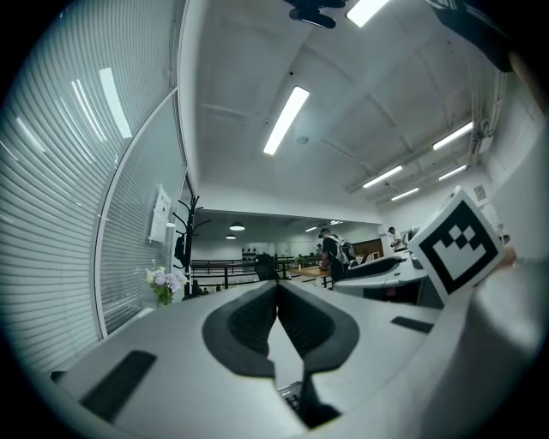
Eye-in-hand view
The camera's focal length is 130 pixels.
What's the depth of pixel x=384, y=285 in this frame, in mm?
Around 96mm
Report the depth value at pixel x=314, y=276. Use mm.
Around 1979mm
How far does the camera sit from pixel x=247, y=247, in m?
Around 4.94m
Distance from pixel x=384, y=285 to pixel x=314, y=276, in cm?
Around 216cm
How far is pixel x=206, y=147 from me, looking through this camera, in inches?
Around 97in
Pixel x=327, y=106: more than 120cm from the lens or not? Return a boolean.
True
